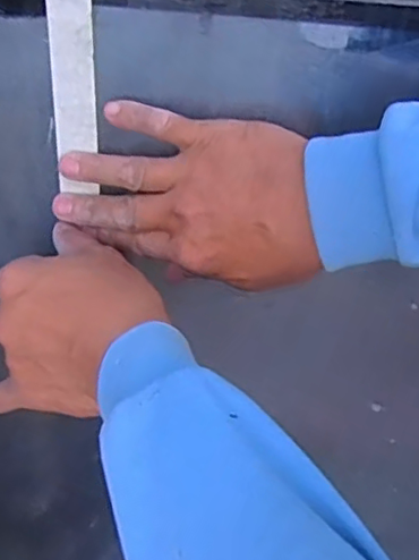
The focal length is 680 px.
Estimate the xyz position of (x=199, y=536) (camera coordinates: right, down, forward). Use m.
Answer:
(-0.003, 0.084, 0.219)

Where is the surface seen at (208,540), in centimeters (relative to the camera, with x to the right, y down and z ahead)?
(0.0, 8.4, 21.7)

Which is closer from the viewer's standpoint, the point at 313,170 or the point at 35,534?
the point at 313,170

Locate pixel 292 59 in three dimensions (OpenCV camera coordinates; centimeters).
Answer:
(4.5, -11.9, 36.7)

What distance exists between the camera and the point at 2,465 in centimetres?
57.0

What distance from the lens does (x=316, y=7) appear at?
0.35 meters

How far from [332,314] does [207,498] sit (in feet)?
0.80

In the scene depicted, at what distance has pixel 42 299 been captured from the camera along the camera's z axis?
0.34m

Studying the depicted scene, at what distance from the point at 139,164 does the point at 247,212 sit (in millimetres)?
75

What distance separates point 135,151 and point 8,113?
0.08 meters

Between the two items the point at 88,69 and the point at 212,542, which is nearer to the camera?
the point at 212,542

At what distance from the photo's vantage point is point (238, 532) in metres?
0.22

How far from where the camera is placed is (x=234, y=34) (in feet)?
1.19

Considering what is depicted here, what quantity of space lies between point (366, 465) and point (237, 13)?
0.34 metres

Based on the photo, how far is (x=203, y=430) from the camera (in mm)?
254

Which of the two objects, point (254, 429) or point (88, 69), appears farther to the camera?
point (88, 69)

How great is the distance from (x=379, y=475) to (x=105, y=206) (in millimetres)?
296

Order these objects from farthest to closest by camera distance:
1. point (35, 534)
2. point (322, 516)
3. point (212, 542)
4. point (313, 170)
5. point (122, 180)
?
point (35, 534), point (122, 180), point (313, 170), point (322, 516), point (212, 542)

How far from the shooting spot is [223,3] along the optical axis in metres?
0.35

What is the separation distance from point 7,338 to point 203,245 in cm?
11.4

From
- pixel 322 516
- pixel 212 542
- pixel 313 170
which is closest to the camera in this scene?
pixel 212 542

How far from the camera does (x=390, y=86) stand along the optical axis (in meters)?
0.37

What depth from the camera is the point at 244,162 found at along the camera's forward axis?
13.99 inches
